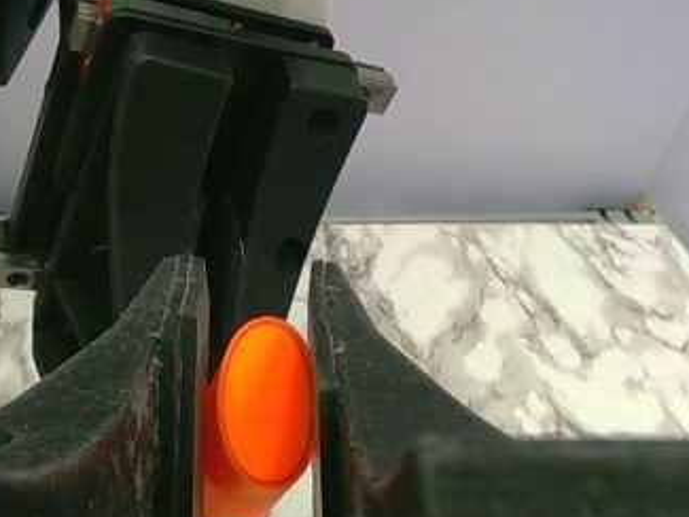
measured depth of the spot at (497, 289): 68.8 cm
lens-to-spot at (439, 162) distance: 85.6 cm
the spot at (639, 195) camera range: 95.6 cm
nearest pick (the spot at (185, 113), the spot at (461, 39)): the spot at (185, 113)
